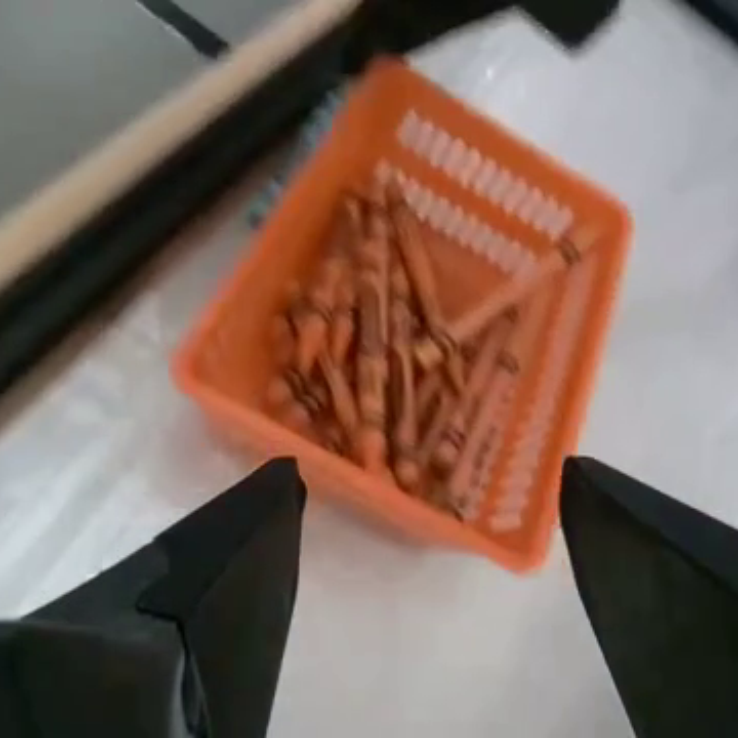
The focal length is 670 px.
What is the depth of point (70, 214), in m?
0.225
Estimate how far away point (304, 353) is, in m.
0.225
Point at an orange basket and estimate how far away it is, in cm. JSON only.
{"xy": [495, 195], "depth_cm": 26.7}
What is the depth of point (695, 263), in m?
0.356
